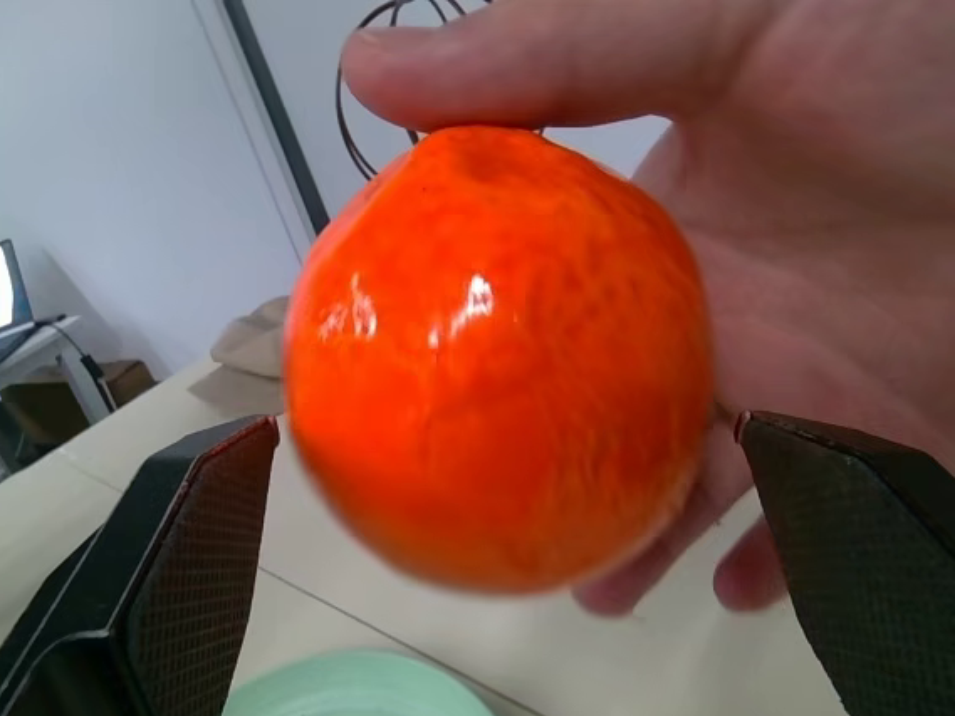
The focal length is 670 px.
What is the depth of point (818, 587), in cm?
8.3
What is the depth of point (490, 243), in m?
0.085
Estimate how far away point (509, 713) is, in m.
0.296
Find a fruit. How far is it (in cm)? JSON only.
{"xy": [497, 368], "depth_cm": 8.0}
